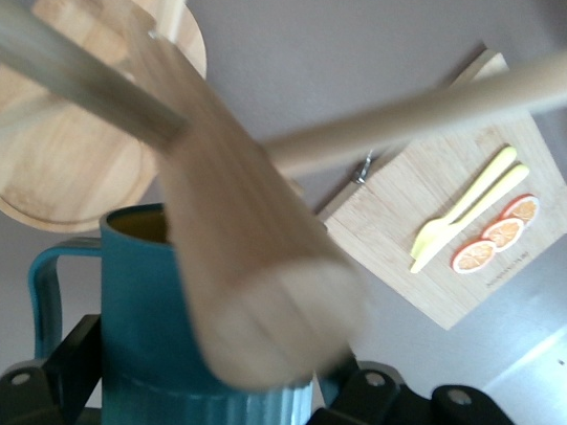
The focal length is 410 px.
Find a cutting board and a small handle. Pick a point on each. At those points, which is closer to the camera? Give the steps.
Cutting board: at (374, 219), depth ≈ 43.6 cm
Small handle: at (44, 284), depth ≈ 14.6 cm
Comparison: 14.6 < 43.6
Answer: small handle
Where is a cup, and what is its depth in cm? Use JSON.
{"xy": [160, 389], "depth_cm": 11.3}
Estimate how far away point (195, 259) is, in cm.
6.6
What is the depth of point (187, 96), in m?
0.119
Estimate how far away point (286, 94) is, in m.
0.355
